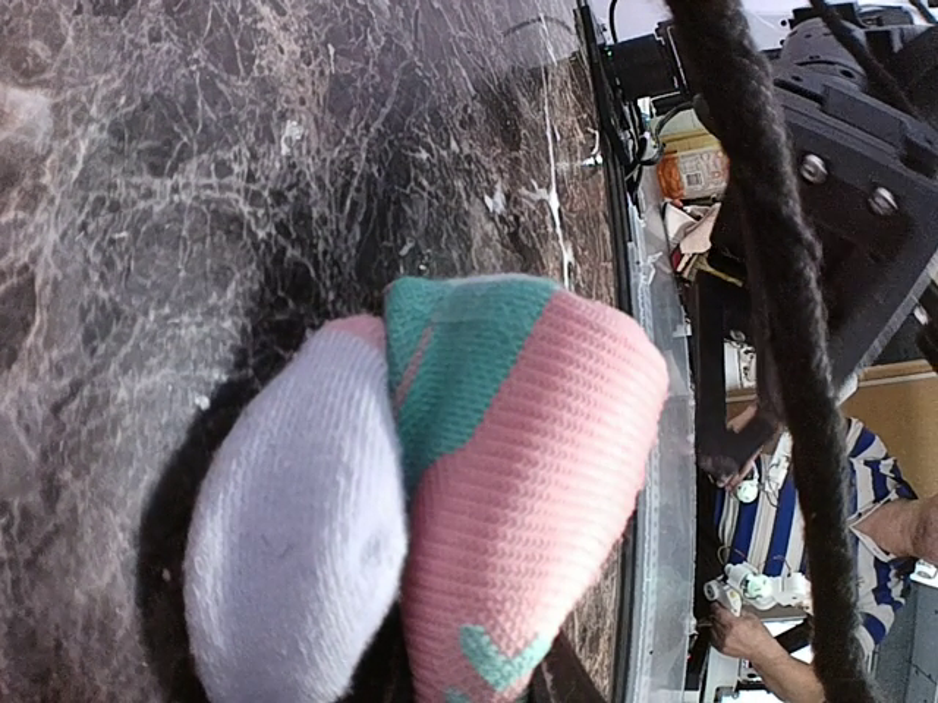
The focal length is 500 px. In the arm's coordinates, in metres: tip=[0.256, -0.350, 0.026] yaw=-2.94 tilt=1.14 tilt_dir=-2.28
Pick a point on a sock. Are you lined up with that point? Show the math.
Sock: at (298, 533)
Going straight down, the gripper lands at: (405, 607)
Offset right in the image: about -0.043 m
Offset up in the image: about 0.025 m
Image right, in the arm's axes = (cos(yaw), sin(yaw)) = (cos(-2.94), sin(-2.94)) = (-0.980, -0.200)
Image up, in the arm's axes = (-sin(yaw), cos(yaw)) = (0.200, -0.980)
Move = offset right * image right + offset up * image up = -0.043 * (-0.980, -0.200) + 0.025 * (0.200, -0.980) = (0.047, -0.016) m
New position = tip + move = (0.256, -0.350) + (0.047, -0.016) = (0.303, -0.366) m
Length of the move = sqrt(0.047^2 + (-0.016)^2) = 0.050 m
Lined up (within 0.02 m)? 0.050 >= 0.02, so no
